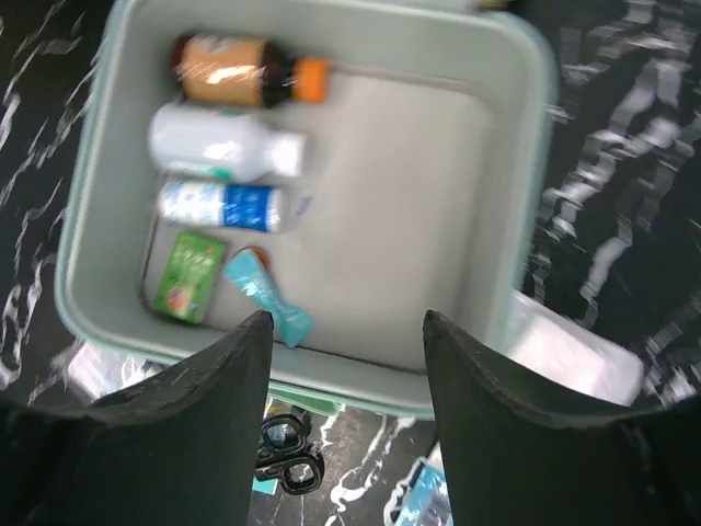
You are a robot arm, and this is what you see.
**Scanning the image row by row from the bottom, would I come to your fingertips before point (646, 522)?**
no

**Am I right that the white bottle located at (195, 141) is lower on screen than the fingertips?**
no

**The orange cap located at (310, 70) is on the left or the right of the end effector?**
left

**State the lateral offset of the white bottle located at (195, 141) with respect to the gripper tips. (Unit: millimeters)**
left 102 millimeters

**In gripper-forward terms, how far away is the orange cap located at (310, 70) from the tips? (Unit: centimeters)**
about 19.8 centimeters

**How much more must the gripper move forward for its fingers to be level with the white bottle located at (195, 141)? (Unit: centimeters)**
about 16.1 centimeters

